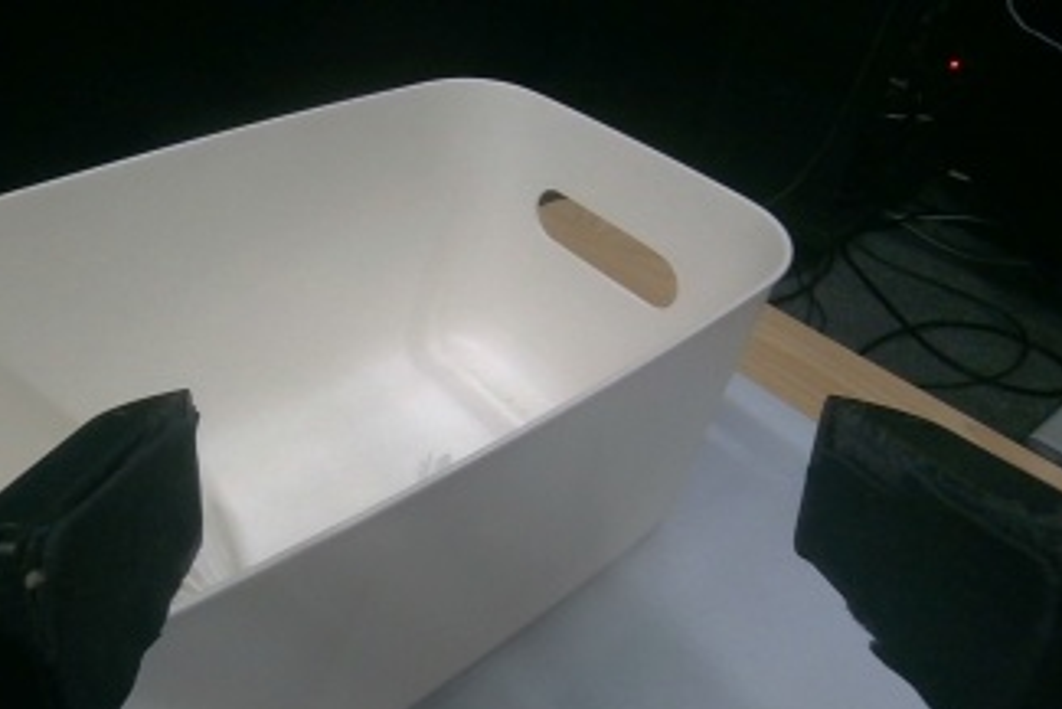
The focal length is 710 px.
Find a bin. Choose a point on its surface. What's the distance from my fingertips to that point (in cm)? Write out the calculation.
Where the fingertips would meet: pixel (483, 432), depth ≈ 11.2 cm
Bin: pixel (308, 125), depth ≈ 29.2 cm
Ahead = object depth − fingertip depth = 29.2 − 11.2 = 18.0 cm
Right of the fingertips ≈ -5.7 cm
Down from the fingertips ≈ -11.6 cm
Straight-line distance = √(ahead² + right² + down²) = √(18.0² + (-5.7)² + (-11.6)²) = 22.2 cm
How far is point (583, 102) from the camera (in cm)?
146.3
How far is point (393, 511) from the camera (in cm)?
15.5
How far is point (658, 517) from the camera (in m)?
0.30
